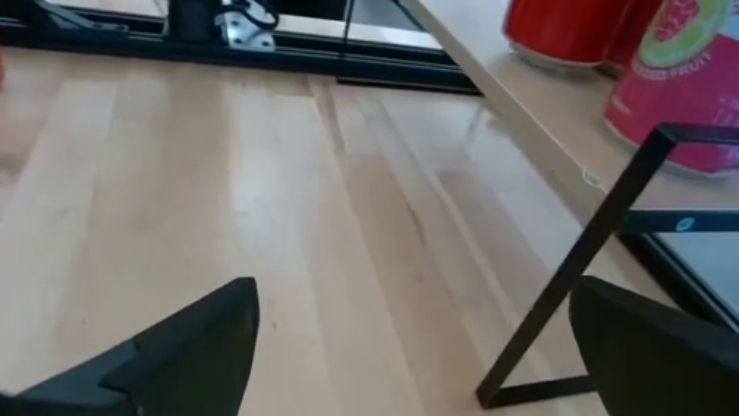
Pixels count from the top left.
Operator: Tell me if point x=128, y=264 is beyond 12 cm from the camera.
Robot: yes
Operator: Point x=719, y=75 nearer to the lens than point x=192, y=60?
Robot: yes
Operator: Give the depth of point x=601, y=320 relative to the camera. Roughly is fine.
Robot: 9 cm
Operator: At what distance from the camera does point x=255, y=375 appear? Roughly is fine.
Robot: 25 cm
Operator: So is point x=233, y=235 further from the camera than 20 cm, would you say?
Robot: yes
Operator: For the log: distance between point x=233, y=235 and point x=192, y=60? Roughly is fine.
Robot: 27 cm
Operator: Report the point-to-point distance between point x=601, y=320 and point x=154, y=62. Roughly is fine.
Robot: 51 cm
